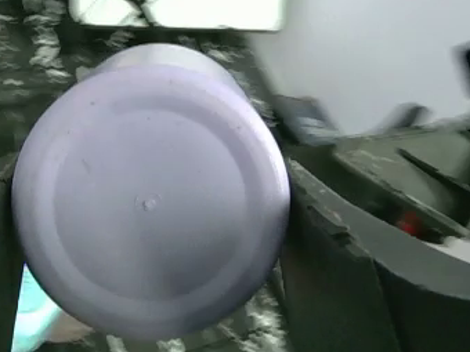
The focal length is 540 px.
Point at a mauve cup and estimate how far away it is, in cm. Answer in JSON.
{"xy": [151, 192], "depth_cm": 11.5}
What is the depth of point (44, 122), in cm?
11.7
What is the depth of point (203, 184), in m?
0.12
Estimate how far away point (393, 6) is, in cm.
79.7
